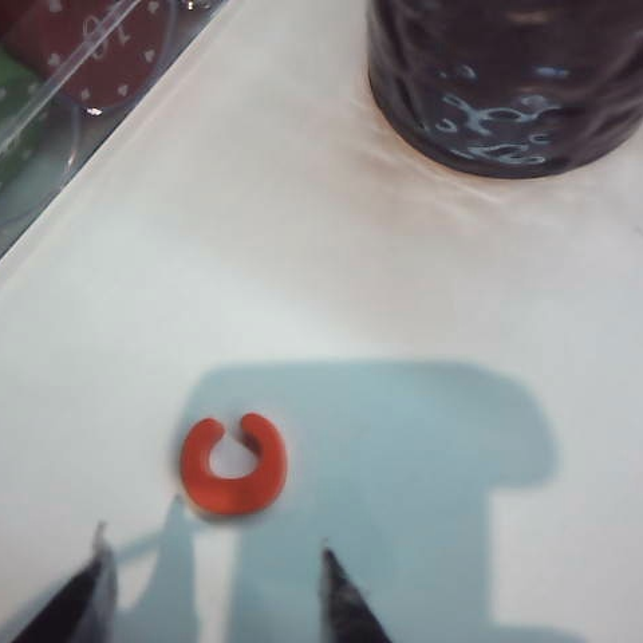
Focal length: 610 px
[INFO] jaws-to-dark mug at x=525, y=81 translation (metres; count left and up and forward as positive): -0.056, +0.060, +0.061
